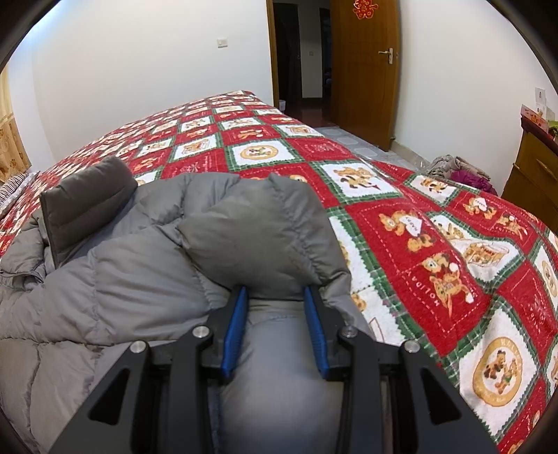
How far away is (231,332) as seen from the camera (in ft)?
0.253

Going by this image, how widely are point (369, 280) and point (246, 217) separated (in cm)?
9.2

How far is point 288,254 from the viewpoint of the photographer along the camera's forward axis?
0.108 metres

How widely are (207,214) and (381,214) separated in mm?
153

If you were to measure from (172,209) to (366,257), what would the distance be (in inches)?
5.86

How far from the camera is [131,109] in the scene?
1.244 meters

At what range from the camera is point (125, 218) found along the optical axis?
6.04 inches

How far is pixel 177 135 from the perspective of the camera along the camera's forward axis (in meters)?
0.410

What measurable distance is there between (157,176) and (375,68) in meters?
2.011

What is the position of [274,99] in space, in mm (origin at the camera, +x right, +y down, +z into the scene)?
(16, -1350, 1735)

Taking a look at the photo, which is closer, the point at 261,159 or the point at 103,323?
the point at 103,323

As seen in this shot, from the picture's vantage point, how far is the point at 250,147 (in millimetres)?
304

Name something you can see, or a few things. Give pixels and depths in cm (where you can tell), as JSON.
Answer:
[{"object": "wooden dresser", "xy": [533, 171]}, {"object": "collar", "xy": [83, 199]}, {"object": "open wooden door", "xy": [362, 70], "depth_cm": 140.5}]

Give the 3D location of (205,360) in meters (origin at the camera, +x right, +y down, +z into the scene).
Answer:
(-0.023, 0.041, 0.063)

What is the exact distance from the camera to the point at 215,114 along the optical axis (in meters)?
0.502

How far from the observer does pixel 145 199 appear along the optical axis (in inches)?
6.52

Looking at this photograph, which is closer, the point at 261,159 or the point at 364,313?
the point at 364,313

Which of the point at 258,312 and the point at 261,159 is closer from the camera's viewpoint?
the point at 258,312
